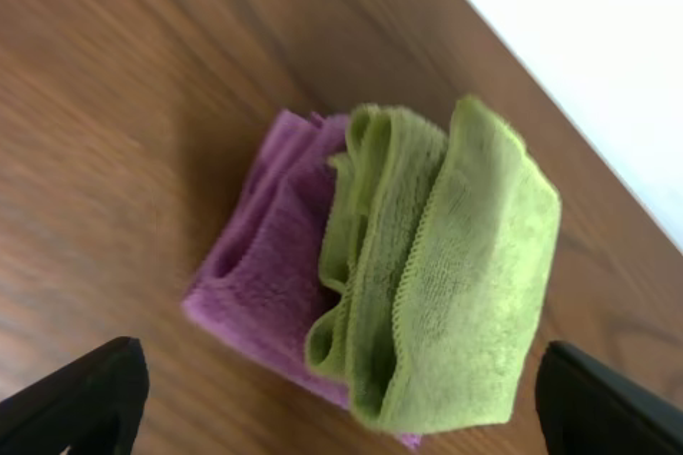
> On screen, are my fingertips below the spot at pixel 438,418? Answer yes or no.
No
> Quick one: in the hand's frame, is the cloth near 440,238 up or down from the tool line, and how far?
0.8 inches down
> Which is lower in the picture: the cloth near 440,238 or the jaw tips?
The jaw tips
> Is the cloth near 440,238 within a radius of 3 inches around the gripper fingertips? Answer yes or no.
No
